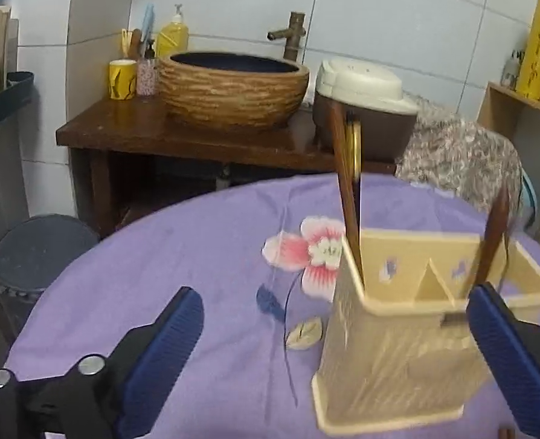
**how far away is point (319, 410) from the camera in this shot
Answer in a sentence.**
The distance from the camera to point (319, 410) is 10.8in.

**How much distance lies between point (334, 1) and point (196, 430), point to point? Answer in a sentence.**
The actual distance between point (334, 1) and point (196, 430) is close to 45.5in.

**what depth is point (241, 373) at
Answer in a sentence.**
By my estimate, point (241, 373) is 12.0in from the camera.

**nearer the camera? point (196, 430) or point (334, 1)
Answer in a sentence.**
Comparing how far point (196, 430) and point (334, 1) are from the camera, the nearer is point (196, 430).

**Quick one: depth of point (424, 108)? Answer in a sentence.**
From the viewpoint of this photo, point (424, 108) is 35.8in away.

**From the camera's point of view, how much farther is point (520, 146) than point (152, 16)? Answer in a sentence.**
Point (520, 146) is more remote from the camera than point (152, 16) by 6.6in.

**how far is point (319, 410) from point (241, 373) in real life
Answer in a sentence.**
Measured in 3D, the distance from point (241, 373) to point (319, 410) is 2.9in.

